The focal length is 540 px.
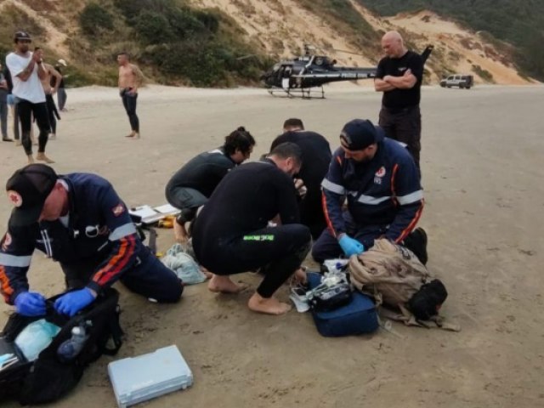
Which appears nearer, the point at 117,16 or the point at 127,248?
the point at 127,248

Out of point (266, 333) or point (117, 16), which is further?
point (117, 16)

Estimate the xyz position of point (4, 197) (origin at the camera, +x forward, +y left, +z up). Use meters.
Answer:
(5.77, 2.87, 0.07)

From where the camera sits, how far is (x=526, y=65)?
5888 centimetres

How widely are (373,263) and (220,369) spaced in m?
1.16

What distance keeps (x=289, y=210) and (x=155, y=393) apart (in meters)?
1.36

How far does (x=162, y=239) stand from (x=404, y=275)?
2.23 metres

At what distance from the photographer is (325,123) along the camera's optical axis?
12227mm

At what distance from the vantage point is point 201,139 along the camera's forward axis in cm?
957

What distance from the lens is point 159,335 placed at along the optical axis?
327 centimetres

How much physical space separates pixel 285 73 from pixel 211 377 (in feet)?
59.7

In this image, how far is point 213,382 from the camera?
2834 mm

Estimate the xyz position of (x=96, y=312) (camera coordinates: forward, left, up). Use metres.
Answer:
(2.87, 0.94, -0.58)

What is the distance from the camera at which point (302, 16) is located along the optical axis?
1555 inches

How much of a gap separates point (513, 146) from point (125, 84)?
23.6 ft

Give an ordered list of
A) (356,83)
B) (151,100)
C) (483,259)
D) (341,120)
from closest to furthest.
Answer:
(483,259), (341,120), (151,100), (356,83)

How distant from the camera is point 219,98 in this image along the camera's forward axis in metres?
18.5

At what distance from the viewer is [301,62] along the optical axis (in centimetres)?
2058

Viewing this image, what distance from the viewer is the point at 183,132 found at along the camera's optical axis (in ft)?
34.4

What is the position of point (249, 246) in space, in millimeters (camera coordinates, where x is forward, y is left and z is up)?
(3287, 138, -263)

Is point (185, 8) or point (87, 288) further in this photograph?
point (185, 8)

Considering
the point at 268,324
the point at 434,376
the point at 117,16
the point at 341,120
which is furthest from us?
the point at 117,16

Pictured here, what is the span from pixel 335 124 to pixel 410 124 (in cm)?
679
